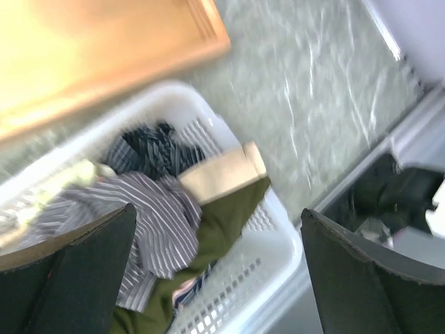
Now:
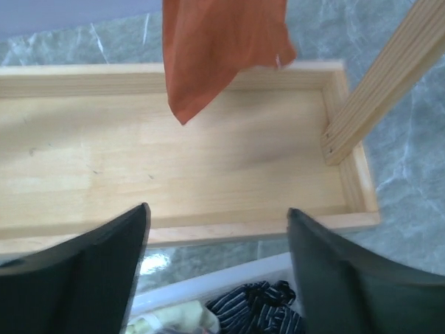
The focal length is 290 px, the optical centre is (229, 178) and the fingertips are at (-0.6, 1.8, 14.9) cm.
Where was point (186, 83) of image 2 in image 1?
out of view
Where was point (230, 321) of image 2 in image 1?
[123, 166]
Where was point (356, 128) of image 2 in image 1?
out of view
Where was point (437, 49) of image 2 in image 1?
out of view
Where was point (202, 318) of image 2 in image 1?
[97, 171]
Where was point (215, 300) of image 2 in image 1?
[104, 154]
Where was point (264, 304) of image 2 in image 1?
[148, 142]
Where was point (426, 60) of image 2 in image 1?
out of view
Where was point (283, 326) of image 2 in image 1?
[172, 157]
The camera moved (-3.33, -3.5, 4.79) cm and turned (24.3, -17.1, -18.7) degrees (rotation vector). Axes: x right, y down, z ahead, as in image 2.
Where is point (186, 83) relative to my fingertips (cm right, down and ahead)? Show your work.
In image 1: out of view, so can't triangulate
Depth ≈ 21.2 cm
Right of the camera = (x - centre x) * depth / focal length = (186 - 229) * 21.2 / 290 = -3.1 cm
Down from the camera = (y - centre y) * depth / focal length = (83 - 178) * 21.2 / 290 = -6.9 cm
Offset = (right, down, depth) - fingertips = (-3.1, -6.9, 21.2) - (-0.6, 1.8, 14.9) = (-2.5, -8.7, 6.3) cm
Between the fingers? no
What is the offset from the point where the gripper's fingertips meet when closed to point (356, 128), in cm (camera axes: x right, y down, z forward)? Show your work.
In image 1: out of view, so can't triangulate
Depth ≈ 32.6 cm
Right of the camera ≈ 14.5 cm
Down from the camera ≈ -5.7 cm
Offset = (right, down, depth) - fingertips = (14.5, -5.7, 32.6) - (-0.6, 1.8, 14.9) = (15.1, -7.5, 17.7) cm
Between the fingers? no
